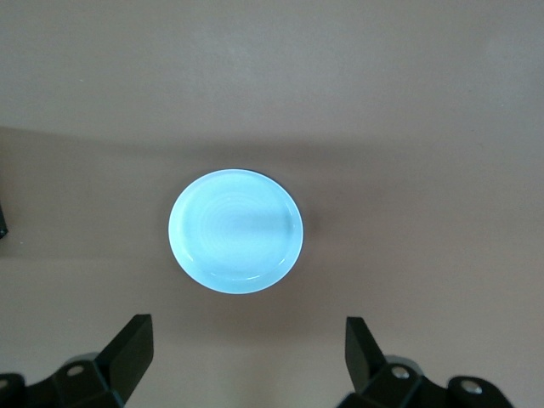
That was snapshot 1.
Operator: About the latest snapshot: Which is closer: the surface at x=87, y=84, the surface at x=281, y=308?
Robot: surface at x=87, y=84
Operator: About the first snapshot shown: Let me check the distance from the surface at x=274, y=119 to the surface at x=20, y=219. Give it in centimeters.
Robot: 38.8
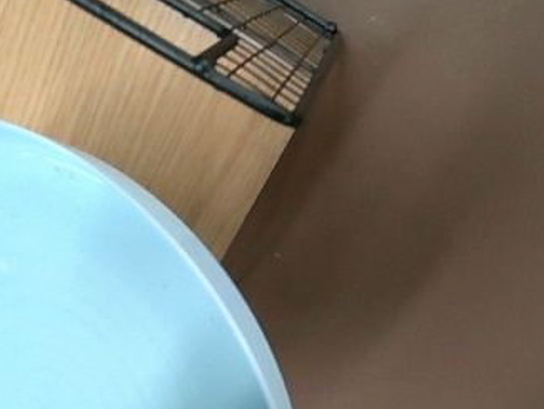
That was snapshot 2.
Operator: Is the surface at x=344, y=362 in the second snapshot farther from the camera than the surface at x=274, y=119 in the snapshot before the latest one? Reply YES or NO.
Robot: YES
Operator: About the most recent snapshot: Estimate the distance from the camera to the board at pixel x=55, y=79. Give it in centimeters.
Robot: 27.6
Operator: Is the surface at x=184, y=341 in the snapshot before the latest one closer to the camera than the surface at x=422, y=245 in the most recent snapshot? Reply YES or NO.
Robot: NO
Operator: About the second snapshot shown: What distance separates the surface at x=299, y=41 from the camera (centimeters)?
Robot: 32.2
